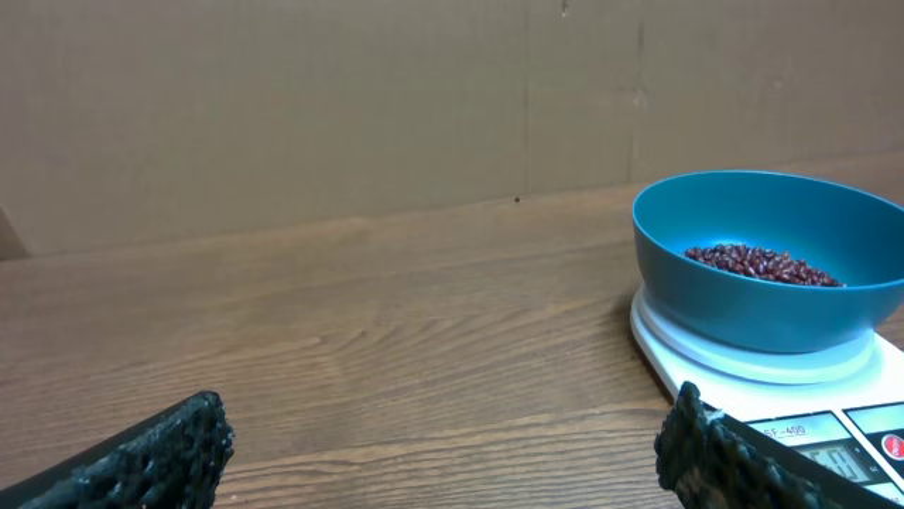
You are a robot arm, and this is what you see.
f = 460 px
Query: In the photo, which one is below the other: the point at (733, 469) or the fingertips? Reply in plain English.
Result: The point at (733, 469) appears below the fingertips in the photo.
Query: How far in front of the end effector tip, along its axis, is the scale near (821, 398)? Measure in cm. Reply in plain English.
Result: The forward distance from the fingertips along the gripper's axis to the scale near (821, 398) is 13.5 centimetres.
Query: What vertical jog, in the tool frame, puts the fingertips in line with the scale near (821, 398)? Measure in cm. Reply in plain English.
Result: The up/down move of the end effector in its own frame that lines it up with the scale near (821, 398) is 12.2 centimetres down.
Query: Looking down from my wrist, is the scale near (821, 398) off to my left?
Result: no
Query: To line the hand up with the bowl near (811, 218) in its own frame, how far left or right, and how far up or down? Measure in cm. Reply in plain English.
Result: The in-plane displacement from the gripper axis to the bowl near (811, 218) amounts to 26.9 centimetres to the right and 5.3 centimetres down.
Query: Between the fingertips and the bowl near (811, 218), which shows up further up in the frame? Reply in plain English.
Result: In the frame, the bowl near (811, 218) appears further up.
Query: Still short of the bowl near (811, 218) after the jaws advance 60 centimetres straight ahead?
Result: no
